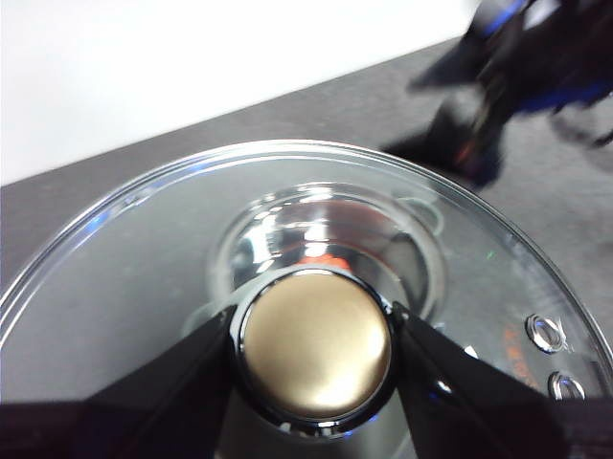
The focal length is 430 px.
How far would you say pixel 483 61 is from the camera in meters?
0.30

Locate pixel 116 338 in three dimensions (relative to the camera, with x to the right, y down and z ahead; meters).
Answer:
(-0.074, 0.041, 0.165)

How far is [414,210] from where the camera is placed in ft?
0.67

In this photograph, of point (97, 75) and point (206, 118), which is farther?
point (206, 118)

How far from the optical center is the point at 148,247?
184 millimetres

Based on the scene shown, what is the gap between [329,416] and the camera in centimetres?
9.6

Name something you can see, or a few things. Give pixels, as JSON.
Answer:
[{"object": "glass lid", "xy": [145, 249]}]

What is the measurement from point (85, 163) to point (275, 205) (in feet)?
2.30

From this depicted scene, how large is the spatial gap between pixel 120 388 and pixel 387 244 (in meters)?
0.14

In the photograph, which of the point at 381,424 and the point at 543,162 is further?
the point at 543,162

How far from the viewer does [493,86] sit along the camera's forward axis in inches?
11.60

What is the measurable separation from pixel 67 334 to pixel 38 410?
11.8cm

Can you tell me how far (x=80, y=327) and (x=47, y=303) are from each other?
1.5 cm

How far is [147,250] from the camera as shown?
18.4 cm

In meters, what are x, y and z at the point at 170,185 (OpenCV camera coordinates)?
(-0.065, -0.020, 0.198)

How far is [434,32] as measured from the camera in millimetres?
1033

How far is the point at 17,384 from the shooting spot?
0.15 metres

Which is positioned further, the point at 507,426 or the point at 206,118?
the point at 206,118
